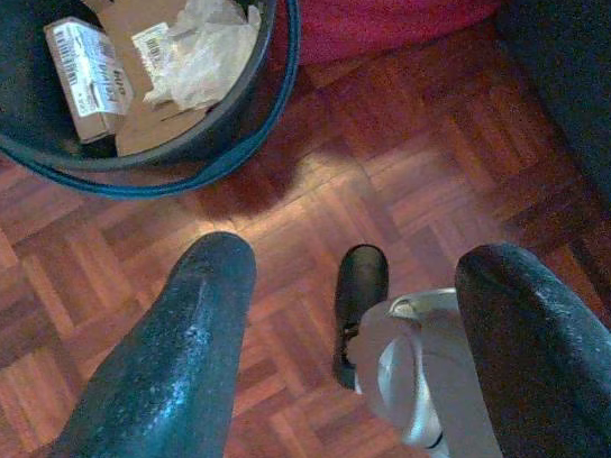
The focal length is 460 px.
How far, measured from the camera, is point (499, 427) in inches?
3.23

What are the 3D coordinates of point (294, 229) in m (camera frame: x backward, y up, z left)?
(-0.646, -0.001, 0.016)

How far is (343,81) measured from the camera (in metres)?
0.657

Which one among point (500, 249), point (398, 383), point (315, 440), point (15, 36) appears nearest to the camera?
point (500, 249)

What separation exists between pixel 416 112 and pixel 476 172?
0.122m

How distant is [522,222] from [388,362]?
424 millimetres

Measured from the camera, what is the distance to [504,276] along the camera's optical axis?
82mm

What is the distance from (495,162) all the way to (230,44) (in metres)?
0.396

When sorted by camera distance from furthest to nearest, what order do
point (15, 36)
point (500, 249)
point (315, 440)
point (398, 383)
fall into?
point (315, 440) → point (15, 36) → point (398, 383) → point (500, 249)

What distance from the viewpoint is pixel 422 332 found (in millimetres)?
251

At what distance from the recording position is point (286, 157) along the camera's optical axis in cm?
65.4

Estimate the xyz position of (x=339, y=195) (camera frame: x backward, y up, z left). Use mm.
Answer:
(-646, 47, -48)

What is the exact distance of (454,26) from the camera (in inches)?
24.44

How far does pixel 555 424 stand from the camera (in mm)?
63

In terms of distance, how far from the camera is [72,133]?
0.515 m

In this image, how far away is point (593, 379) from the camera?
5.8 cm

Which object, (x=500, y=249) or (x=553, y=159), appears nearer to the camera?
(x=500, y=249)

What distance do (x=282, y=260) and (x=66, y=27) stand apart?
37.4 cm

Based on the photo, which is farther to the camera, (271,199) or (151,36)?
(271,199)

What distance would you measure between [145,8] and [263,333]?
432 millimetres

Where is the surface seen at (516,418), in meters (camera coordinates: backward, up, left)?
(-0.075, -0.032, -0.036)

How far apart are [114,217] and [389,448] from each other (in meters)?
0.510

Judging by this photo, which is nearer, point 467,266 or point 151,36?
point 467,266
